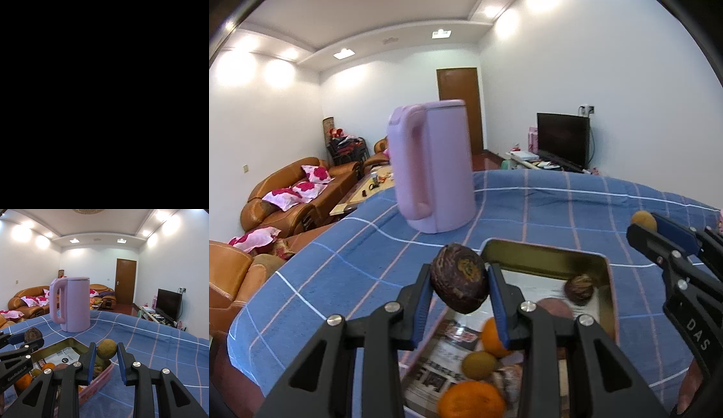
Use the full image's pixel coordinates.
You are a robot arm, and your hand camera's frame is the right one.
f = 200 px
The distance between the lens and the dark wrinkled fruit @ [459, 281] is 9.9 cm.
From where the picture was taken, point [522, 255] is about 22.6 cm away.
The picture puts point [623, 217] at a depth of 28.8 cm.
